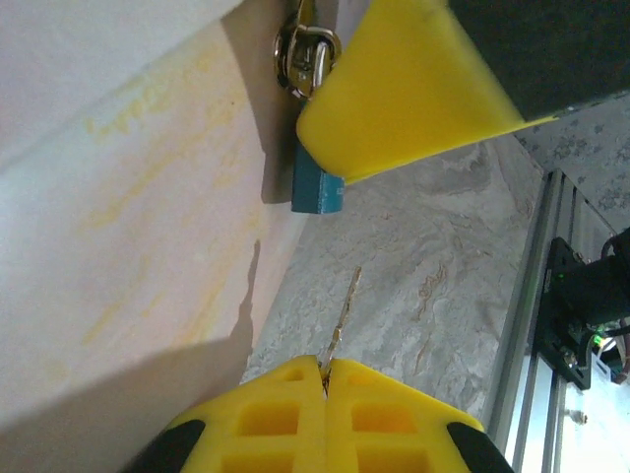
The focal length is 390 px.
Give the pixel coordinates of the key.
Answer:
[343,313]

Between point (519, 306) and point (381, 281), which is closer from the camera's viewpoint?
point (381, 281)

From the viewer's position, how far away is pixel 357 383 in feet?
0.261

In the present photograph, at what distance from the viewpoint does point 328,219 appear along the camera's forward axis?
29.1cm

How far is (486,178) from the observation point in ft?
1.561

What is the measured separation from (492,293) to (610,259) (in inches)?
5.43

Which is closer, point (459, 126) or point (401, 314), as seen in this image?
point (459, 126)

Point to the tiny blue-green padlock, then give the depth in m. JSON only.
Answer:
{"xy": [317, 187], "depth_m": 0.089}

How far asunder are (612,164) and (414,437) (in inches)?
28.76

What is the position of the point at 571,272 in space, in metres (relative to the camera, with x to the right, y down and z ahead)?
(0.275, 0.039, 0.419)

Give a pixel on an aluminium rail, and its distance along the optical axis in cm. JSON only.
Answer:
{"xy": [527, 296], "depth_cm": 39.8}

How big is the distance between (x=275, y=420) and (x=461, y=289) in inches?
11.80

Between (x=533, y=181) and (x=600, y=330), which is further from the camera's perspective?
(x=533, y=181)

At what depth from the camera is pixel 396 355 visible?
0.265m

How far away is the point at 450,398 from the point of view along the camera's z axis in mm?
274

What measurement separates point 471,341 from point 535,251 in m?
0.207

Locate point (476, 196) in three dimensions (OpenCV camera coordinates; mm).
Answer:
(179, -46, 439)

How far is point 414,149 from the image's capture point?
0.076 meters

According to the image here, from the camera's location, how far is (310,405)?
2.70 inches

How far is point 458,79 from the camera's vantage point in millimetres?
68
